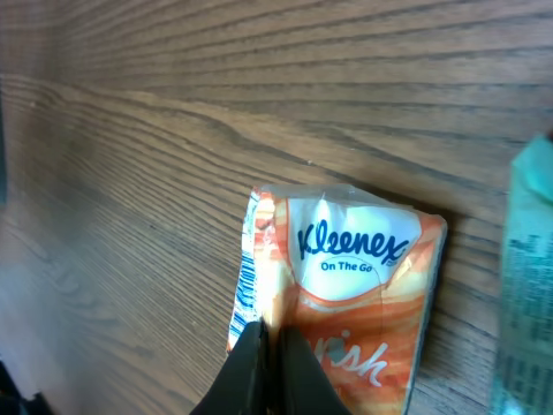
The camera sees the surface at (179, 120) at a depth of 19.4cm.
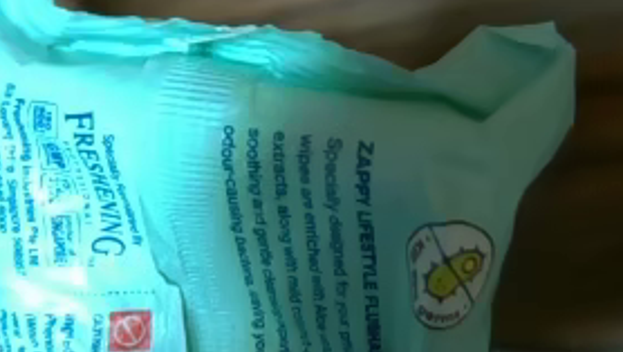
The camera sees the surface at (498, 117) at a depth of 8.6cm.
